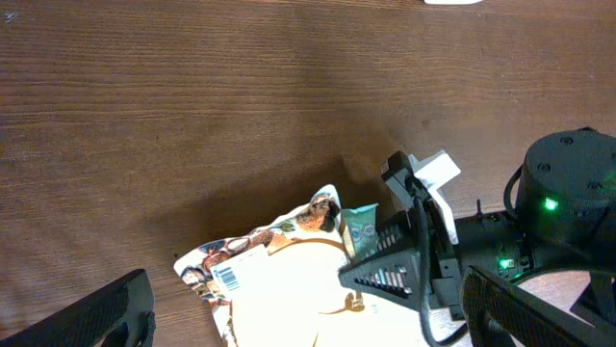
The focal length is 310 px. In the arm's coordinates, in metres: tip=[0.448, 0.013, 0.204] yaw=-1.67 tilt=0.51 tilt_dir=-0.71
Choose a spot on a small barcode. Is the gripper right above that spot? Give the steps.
Small barcode: at (227, 278)
Spot straight below the gripper: (238, 200)
Gap right in the picture ≈ -0.013 m
Gap up in the picture ≈ -0.064 m
Picture right, in the arm's axes = (cos(yaw), sin(yaw)) = (cos(-1.67), sin(-1.67)) = (-0.099, -0.995)
Picture up, in the arm's axes = (-sin(yaw), cos(yaw)) = (0.995, -0.099)
Move = gap right × picture right + gap up × picture up = -0.013 × (-0.099, -0.995) + (-0.064) × (0.995, -0.099) = (-0.062, 0.019) m
Goal = tip + move = (0.448, 0.013) + (-0.062, 0.019) = (0.386, 0.032) m
Distance to move = √((-0.062)² + 0.019²) = 0.065 m
Lined up (within 0.02 m)? 0.065 ≥ 0.02, so no
